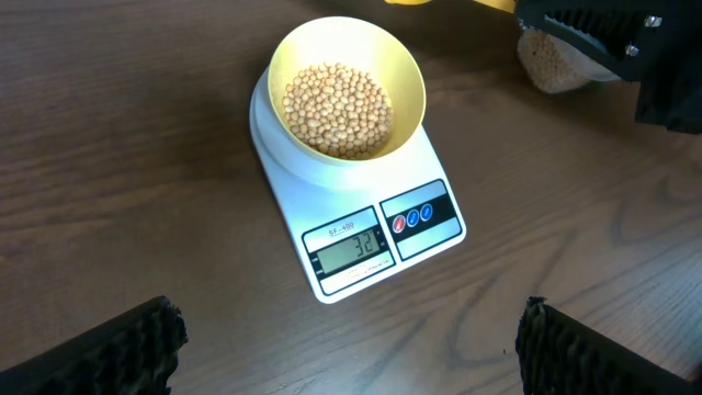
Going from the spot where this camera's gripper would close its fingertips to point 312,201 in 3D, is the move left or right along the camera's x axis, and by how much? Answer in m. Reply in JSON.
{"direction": "left", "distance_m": 0.033}

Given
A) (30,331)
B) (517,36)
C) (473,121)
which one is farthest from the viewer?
(517,36)

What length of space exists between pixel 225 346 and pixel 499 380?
0.240 meters

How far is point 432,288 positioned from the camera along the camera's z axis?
1.067 feet

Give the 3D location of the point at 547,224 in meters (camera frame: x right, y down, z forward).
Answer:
(0.203, 0.028, 0.371)

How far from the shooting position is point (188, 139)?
0.307 metres

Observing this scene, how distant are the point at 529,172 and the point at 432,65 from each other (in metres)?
0.156

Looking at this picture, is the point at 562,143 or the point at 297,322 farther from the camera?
the point at 562,143

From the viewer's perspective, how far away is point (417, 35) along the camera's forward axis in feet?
1.284

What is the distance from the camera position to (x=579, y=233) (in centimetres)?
37.7

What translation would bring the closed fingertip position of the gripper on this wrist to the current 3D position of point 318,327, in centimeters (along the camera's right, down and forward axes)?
(-2.8, 7.3, 19.9)

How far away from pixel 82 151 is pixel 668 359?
1.927 ft

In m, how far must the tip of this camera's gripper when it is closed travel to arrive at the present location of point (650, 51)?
0.201

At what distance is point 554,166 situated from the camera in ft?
1.284

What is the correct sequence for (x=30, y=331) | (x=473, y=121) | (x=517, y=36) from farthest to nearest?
(x=517, y=36) → (x=473, y=121) → (x=30, y=331)

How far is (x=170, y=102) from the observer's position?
31.1 cm

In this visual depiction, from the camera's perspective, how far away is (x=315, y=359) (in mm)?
288

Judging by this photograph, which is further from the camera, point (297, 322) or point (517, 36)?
point (517, 36)

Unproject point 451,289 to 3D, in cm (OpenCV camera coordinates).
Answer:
(9.0, 8.4, 32.9)

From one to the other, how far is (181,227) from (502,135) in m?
0.330

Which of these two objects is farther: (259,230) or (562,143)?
(562,143)

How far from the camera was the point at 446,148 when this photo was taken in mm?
364

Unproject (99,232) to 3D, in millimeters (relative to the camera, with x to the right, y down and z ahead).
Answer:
(-198, 26, 274)

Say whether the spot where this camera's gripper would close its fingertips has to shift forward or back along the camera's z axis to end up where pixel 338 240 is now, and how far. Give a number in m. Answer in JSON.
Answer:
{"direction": "forward", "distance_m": 0.200}

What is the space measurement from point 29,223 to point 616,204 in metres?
0.558

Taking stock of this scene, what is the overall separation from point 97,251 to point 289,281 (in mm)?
148

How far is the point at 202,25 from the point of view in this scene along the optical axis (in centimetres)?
33.5
